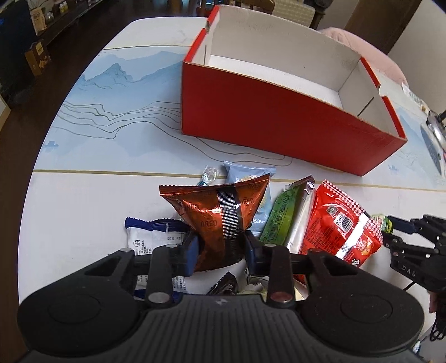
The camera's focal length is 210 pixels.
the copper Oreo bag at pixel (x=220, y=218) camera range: 14 centimetres.
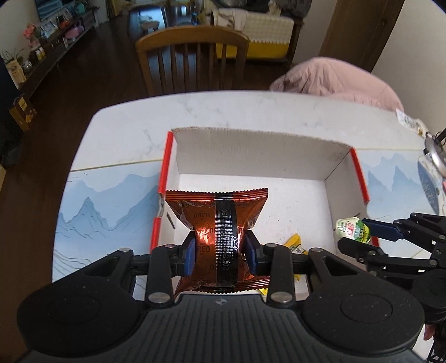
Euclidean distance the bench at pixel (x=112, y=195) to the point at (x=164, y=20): 337 centimetres.
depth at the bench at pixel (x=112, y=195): 33 centimetres.
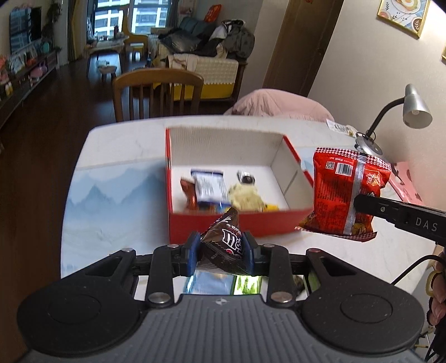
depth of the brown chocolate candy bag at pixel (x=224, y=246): 13 centimetres.
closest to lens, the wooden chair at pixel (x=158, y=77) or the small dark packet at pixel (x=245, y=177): The small dark packet.
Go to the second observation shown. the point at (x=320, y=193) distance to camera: 36 centimetres.
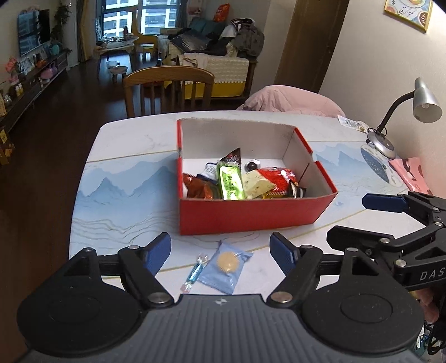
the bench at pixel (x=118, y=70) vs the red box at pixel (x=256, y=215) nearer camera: The red box.
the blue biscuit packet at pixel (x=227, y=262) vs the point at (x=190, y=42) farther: The point at (x=190, y=42).
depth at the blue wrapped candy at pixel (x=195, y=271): 31 centimetres.
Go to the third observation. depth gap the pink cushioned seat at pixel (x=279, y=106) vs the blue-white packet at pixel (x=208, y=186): 56 centimetres.
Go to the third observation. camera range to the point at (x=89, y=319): 4 centimetres.
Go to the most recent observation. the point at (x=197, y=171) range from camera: 47 centimetres.
